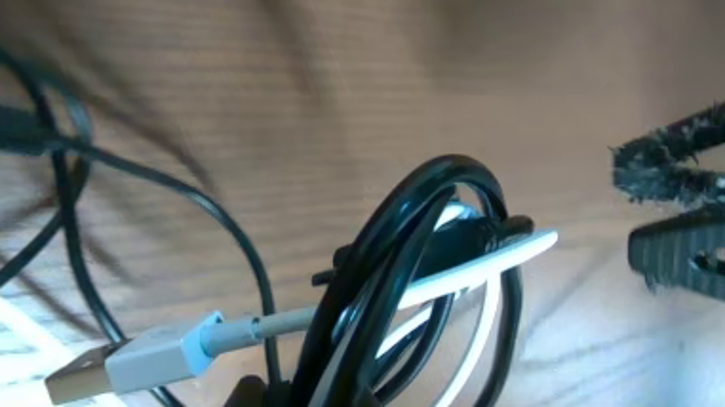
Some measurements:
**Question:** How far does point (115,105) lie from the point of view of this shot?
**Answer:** Roughly 16.7 centimeters from the viewpoint.

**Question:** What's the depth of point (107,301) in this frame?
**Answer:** Close to 17.4 centimeters.

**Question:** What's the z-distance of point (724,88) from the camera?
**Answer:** 44.7 centimeters from the camera.

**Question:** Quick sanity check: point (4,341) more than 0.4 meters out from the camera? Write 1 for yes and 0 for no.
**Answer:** 0

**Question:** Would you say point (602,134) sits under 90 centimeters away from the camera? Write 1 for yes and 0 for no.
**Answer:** 1

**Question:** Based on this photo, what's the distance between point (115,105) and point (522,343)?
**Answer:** Approximately 23.8 centimeters.

